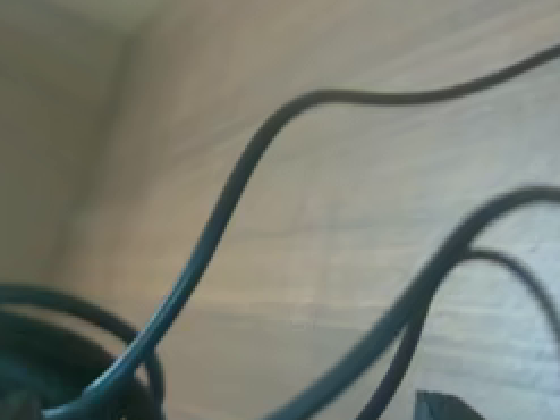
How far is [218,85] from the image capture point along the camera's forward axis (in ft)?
2.139

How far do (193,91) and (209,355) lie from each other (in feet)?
0.963

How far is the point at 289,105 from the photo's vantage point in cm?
50.8

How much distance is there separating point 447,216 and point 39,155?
761 mm

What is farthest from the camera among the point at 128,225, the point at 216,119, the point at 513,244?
the point at 128,225

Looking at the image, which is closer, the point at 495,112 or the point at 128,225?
the point at 495,112

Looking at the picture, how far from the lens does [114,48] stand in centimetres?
102.3

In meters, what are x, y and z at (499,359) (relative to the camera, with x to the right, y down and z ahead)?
(0.083, 0.056, 0.288)

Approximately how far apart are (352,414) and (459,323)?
75mm

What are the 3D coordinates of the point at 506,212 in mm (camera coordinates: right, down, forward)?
(92, 0, 307)

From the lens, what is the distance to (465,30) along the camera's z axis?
36.4cm

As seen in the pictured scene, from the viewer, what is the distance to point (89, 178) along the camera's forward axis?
3.208 feet

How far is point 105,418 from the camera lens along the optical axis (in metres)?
0.154

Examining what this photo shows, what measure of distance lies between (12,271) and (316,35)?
0.615 metres

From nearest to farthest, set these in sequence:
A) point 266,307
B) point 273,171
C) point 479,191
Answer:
point 479,191
point 266,307
point 273,171

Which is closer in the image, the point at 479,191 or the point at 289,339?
the point at 479,191

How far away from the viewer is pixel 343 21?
0.480m

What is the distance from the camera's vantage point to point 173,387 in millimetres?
539

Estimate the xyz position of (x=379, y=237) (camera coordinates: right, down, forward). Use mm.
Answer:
(50, 13, 376)

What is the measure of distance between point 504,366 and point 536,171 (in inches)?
3.06

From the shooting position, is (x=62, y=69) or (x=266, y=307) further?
(x=62, y=69)

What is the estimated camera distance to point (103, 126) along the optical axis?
99.1 cm

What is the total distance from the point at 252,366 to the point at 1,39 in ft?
2.329
